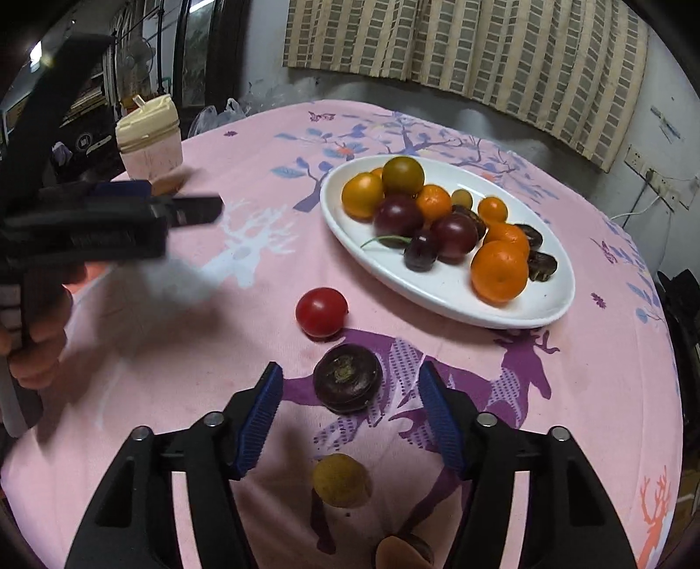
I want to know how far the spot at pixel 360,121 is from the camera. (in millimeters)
~461 millimeters

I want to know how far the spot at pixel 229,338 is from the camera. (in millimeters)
~158 millimeters

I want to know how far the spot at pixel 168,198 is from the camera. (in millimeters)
~101 millimeters

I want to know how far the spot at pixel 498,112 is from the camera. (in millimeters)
~706 millimeters

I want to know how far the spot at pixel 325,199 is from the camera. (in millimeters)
~200 millimeters

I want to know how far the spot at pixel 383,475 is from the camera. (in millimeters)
~118 millimeters

